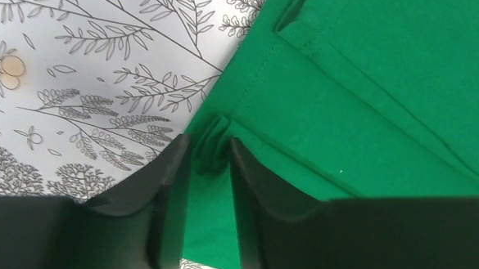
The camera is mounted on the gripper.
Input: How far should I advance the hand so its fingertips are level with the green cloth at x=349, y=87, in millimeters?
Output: 25 millimeters more.
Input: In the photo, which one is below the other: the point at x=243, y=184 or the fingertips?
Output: In the photo, the point at x=243, y=184 is below the fingertips.
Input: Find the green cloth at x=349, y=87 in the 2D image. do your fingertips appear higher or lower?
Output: The fingertips are lower in the 2D image.
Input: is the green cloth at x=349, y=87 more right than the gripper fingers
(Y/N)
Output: Y
